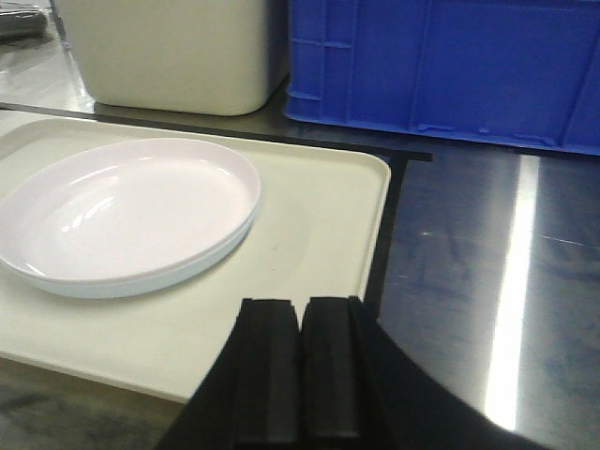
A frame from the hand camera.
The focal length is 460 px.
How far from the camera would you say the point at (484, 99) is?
About 433 millimeters.
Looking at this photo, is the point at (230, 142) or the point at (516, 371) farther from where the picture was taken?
The point at (230, 142) is the more distant one.
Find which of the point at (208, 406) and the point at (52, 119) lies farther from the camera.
The point at (52, 119), by depth.
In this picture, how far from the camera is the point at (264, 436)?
71 millimeters, roughly.
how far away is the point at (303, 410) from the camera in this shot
Roughly 79 millimeters.
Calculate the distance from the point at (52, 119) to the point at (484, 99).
Around 435 millimeters.
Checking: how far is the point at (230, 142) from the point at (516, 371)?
Around 310 millimeters, point to point.
